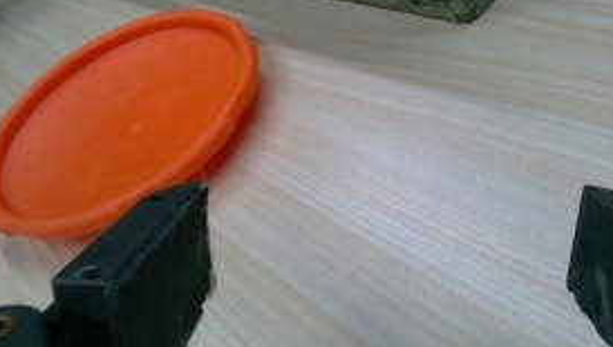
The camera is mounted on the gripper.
Which is closer: point (589, 265), point (569, 135)? Reply in plain English. Of point (589, 265) and point (569, 135), the camera is closer to point (589, 265).
Say the depth of point (289, 319). In meters, please. Reply in plain English. The depth of point (289, 319) is 0.159 meters.
If I'm looking through this camera, how far away is point (457, 229) in meters? Reply in plain English. The distance from the camera to point (457, 229) is 0.155 meters.
Tell me which of point (280, 207) and point (569, 117) sits nearer to the lens. Reply in plain English. Looking at point (280, 207) and point (569, 117), the camera sits closer to point (569, 117).
Give me the depth of point (410, 211). In meters, please. Reply in plain English. Looking through the camera, point (410, 211) is about 0.166 meters away.
